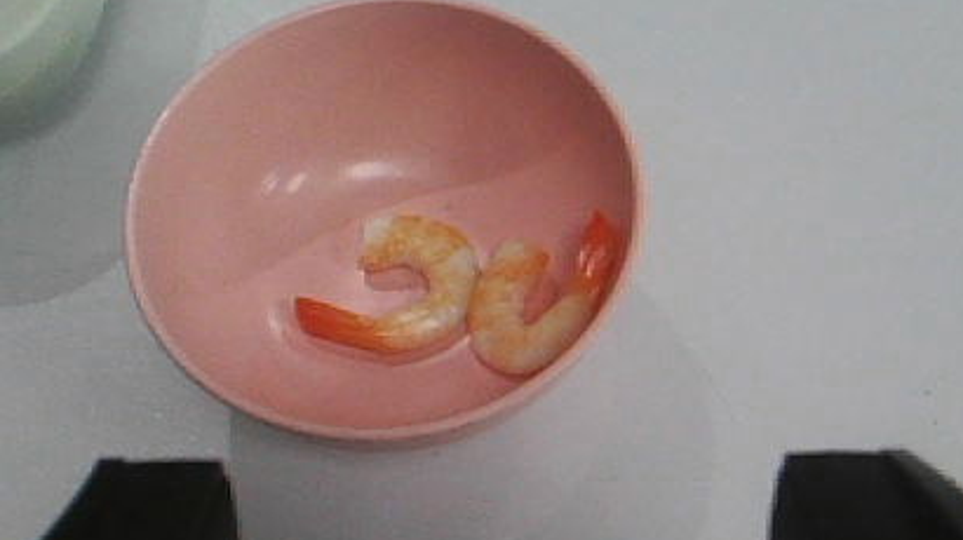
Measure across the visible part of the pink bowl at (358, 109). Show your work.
True size ≈ 13.2 cm
Edge pixels: (128, 218), (640, 218)
Apparent size = 640 − 128 = 512 px
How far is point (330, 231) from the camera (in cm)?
35.0
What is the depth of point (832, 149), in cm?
37.4
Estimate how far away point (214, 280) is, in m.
0.32
